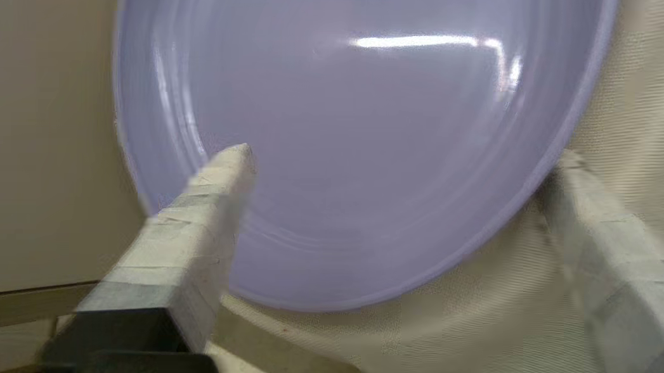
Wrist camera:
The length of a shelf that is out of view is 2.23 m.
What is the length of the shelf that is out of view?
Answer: The shelf is 2.23 m long.
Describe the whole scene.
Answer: A close view from a gripper shows a shiny, light purple plate with a raised rim, lit by a bright reflection. Two gripper fingers wrapped in whitish tape reach in from the lower left and the right. Beige fabric lies on the right, and a plain brownish surface is on the left.
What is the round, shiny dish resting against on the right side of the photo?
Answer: It is resting against a pale beige woven cloth.
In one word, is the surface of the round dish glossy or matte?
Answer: Glossy
The plate @ <367, 107> — depth? Spell it out.
Answer: sixteen centimetres
